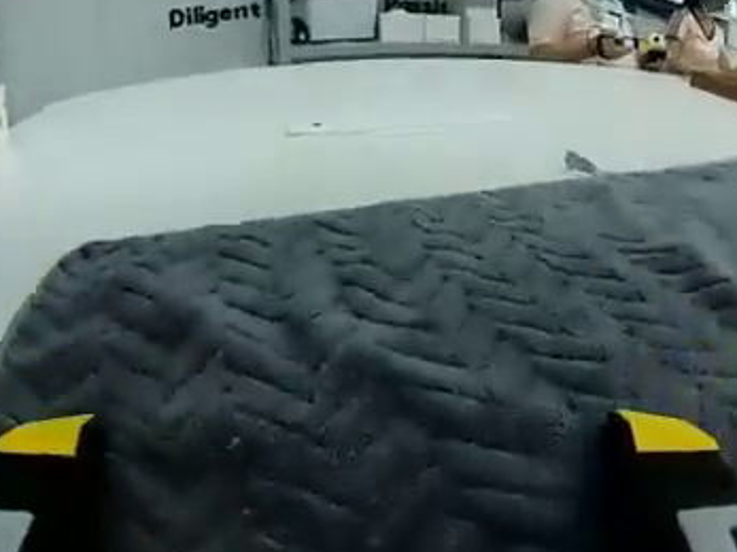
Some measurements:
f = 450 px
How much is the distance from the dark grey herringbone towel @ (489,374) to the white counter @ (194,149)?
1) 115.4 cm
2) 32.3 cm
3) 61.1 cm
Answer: 2) 32.3 cm
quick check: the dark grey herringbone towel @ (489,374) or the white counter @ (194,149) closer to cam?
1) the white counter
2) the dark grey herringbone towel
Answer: 2) the dark grey herringbone towel
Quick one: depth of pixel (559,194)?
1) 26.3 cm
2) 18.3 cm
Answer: 1) 26.3 cm
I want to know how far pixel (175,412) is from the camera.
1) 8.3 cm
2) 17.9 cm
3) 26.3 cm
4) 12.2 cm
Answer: 4) 12.2 cm
